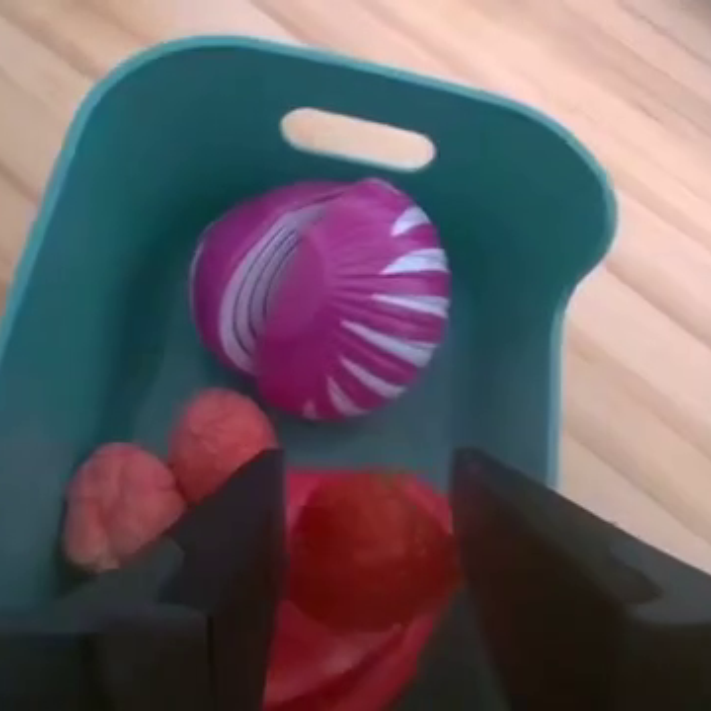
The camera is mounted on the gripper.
1. please estimate depth for the tub
[A] 13.3 centimeters
[B] 28.0 centimeters
[C] 19.3 centimeters
[A] 13.3 centimeters
2. Ignore everything else; how wide is the purple striped ball?
[A] 25.6 centimeters
[B] 5.5 centimeters
[C] 2.6 centimeters
[D] 11.9 centimeters
[B] 5.5 centimeters
3. Tell me the distance between the camera and the red fruit.
[A] 9.5 centimeters
[B] 5.4 centimeters
[A] 9.5 centimeters
